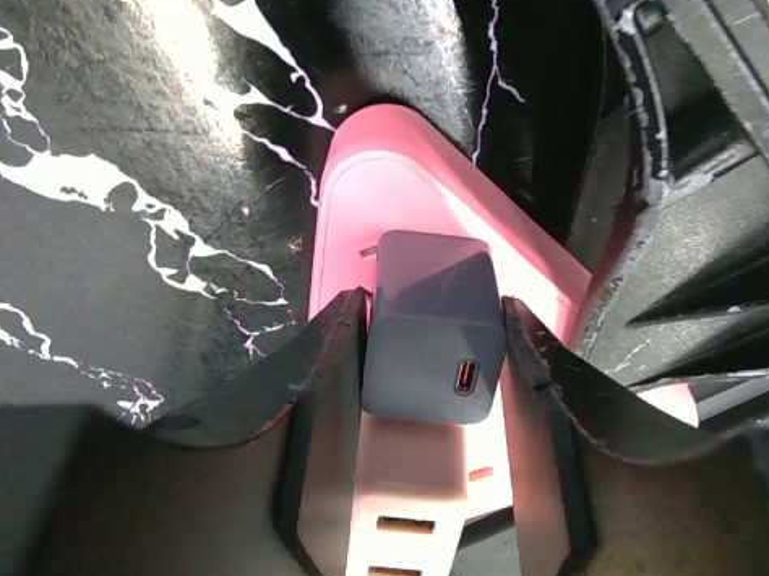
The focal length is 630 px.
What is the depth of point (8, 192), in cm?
16.0
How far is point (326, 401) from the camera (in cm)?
9.2
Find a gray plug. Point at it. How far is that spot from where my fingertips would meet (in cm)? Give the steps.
Where the fingertips would meet: pixel (435, 310), depth ≈ 14.9 cm
Gray plug: pixel (438, 302), depth ≈ 13.0 cm
Ahead = object depth − fingertip depth = 13.0 − 14.9 = -1.9 cm
Right of the fingertips ≈ 0.1 cm
Down from the fingertips ≈ -0.4 cm
Total distance = √(ahead² + right² + down²) = √((-1.9)² + 0.1² + (-0.4)²) = 1.9 cm
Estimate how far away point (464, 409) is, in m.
0.132
